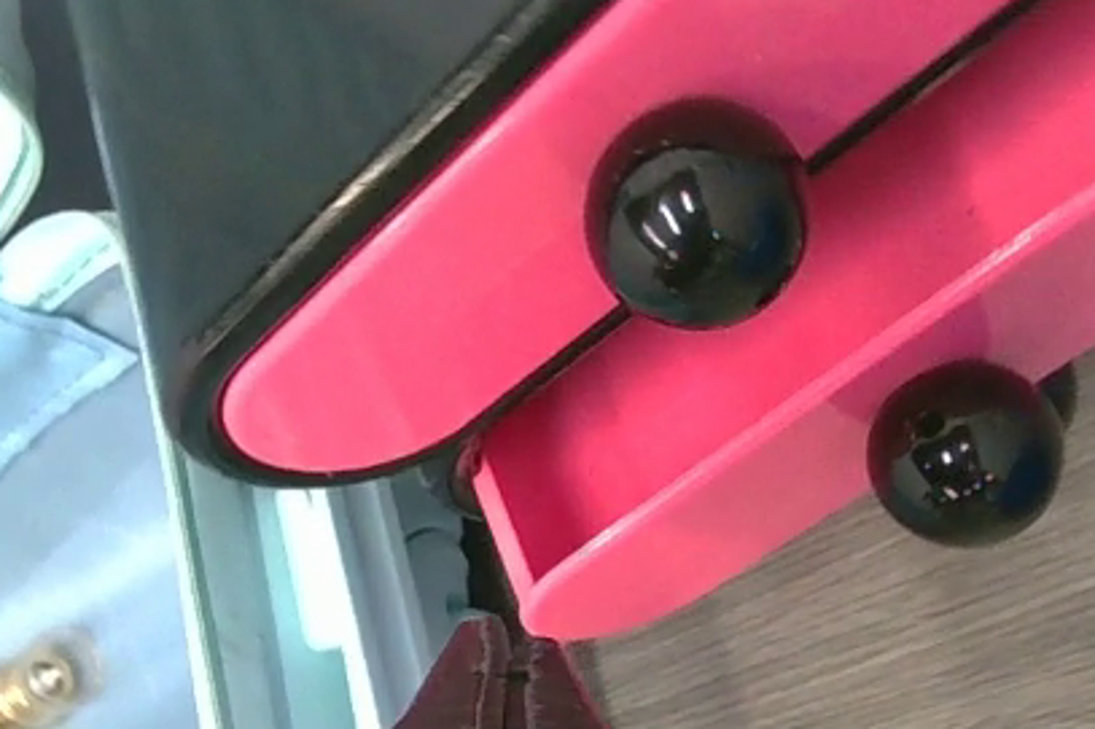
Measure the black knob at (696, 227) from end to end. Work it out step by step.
Actual size ≈ 2.9 cm
Edges: (696, 100), (696, 326)
Size in pixels = 326 − 100 = 226 px
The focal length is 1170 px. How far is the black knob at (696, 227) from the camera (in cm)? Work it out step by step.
Distance from the camera = focal length × actual size ÷ size in pixels = 1170 × 2.9 ÷ 226 = 15.0 cm
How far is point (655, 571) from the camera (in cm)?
22.7
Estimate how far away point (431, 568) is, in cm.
33.9
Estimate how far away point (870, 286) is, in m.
0.21
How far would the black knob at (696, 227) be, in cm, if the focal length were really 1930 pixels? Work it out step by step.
Distance from the camera = focal length × actual size ÷ size in pixels = 1930 × 2.9 ÷ 226 = 24.8 cm
